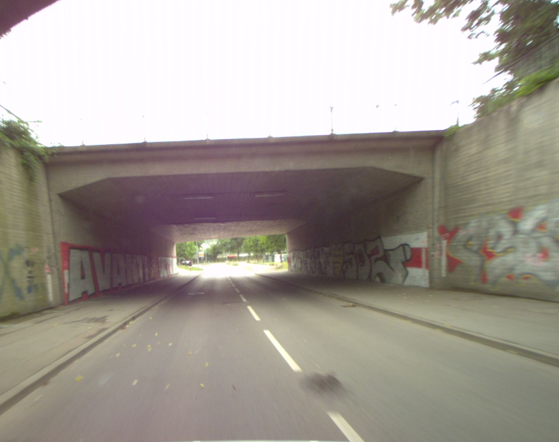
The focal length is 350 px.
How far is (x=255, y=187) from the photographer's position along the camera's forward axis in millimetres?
15737

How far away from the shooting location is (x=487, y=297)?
12.2 m

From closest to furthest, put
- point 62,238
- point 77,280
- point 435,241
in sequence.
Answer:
1. point 62,238
2. point 77,280
3. point 435,241

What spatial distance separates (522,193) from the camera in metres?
11.3

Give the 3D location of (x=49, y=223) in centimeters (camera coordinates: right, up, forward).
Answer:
(-855, 1, 1144)

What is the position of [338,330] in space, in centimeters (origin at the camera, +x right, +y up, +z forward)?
(130, -261, 849)

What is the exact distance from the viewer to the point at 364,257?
20.7 meters

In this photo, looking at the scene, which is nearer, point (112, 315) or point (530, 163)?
point (112, 315)

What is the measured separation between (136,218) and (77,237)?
7010 millimetres

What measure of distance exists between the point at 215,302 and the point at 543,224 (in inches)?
406

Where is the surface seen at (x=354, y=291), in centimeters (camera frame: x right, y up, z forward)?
(317, -323, 1673)

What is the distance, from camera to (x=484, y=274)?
12.4m

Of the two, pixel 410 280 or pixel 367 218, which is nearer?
pixel 410 280

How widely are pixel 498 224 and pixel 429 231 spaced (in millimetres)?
3073

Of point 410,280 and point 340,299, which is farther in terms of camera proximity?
point 410,280

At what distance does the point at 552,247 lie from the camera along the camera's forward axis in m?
10.4

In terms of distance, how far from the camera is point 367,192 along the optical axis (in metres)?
17.9

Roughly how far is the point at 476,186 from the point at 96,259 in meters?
15.2

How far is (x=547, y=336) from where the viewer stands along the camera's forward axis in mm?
7332

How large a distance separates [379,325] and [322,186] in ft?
28.6

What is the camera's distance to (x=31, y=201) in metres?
10.4

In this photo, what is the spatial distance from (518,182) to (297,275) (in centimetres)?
2123

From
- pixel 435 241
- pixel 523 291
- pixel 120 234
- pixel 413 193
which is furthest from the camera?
pixel 120 234
